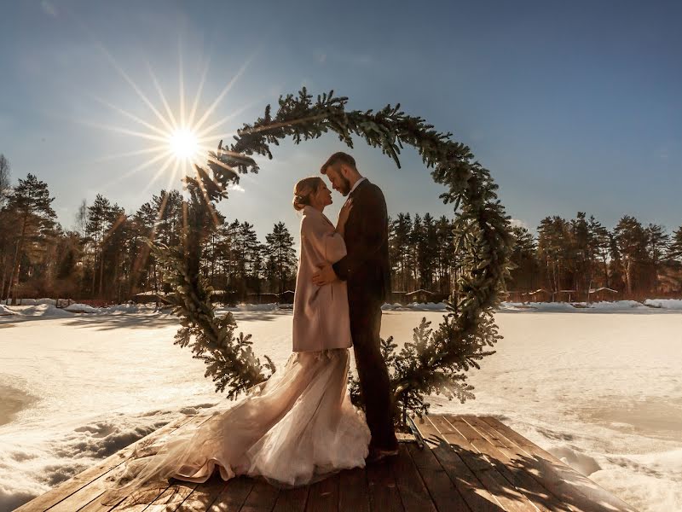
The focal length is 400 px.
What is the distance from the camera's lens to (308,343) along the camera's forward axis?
323cm

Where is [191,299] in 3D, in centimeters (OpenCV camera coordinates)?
(-140, 40, 370)

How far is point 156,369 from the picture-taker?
931cm

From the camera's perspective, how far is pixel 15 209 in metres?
38.1

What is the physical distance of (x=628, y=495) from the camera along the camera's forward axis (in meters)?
3.26

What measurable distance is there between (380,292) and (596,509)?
6.31ft

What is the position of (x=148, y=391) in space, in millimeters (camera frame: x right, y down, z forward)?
(-3527, 2477, 7216)

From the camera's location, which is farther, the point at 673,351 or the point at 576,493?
the point at 673,351

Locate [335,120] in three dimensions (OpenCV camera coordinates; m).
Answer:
(-0.06, -1.33, 3.92)

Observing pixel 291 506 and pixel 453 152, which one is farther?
pixel 453 152

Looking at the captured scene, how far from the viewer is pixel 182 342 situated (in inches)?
144

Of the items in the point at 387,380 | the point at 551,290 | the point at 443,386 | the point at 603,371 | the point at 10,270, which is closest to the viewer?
the point at 387,380

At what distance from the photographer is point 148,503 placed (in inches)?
95.0

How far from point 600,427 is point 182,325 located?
565cm

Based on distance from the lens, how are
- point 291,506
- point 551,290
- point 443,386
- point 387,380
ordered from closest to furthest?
point 291,506, point 387,380, point 443,386, point 551,290

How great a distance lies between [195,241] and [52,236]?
54.3 metres

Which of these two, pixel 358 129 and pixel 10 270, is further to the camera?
pixel 10 270

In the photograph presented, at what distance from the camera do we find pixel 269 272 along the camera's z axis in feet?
209

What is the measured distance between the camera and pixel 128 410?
5.65 metres

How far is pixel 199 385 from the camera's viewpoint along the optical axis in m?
7.73

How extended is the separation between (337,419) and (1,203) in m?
44.0

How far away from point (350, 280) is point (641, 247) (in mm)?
80659

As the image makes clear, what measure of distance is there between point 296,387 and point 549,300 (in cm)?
6181
